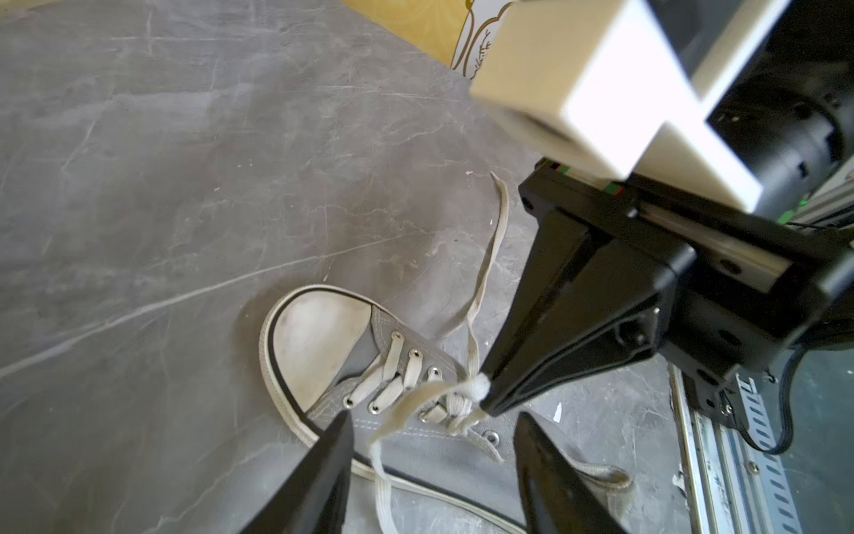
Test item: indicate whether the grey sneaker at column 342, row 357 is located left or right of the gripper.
left
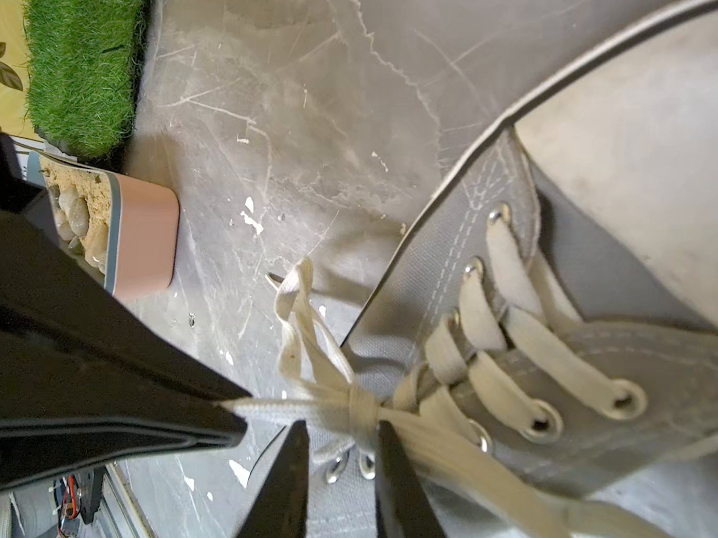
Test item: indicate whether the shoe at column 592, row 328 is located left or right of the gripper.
right
